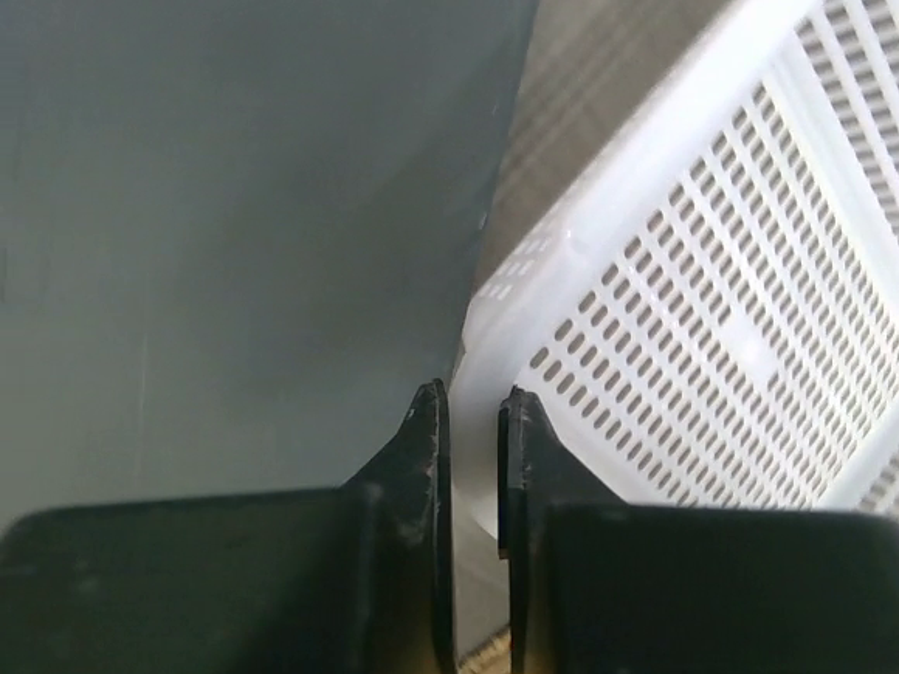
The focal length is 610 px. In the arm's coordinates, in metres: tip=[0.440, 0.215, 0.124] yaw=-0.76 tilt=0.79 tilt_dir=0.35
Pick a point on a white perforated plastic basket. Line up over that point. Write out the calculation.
White perforated plastic basket: at (746, 313)
Where the gripper would land: (487, 401)
Error right in the image ≈ 0.190 m
Error up in the image ≈ -0.004 m
Image right, in the arm's axes = (cos(yaw), sin(yaw)) = (cos(-0.76), sin(-0.76)) = (0.725, -0.689)
Image up, in the arm's axes = (-sin(yaw), cos(yaw)) = (0.689, 0.725)
Move = error right × image right + error up × image up = 0.190 × (0.725, -0.689) + (-0.004) × (0.689, 0.725) = (0.135, -0.134) m
Goal = tip + move = (0.440, 0.215) + (0.135, -0.134) = (0.575, 0.081) m
Distance to move = √(0.135² + (-0.134)²) = 0.190 m
Lined up before the move (within 0.02 m)? 0.190 ≥ 0.02, so no
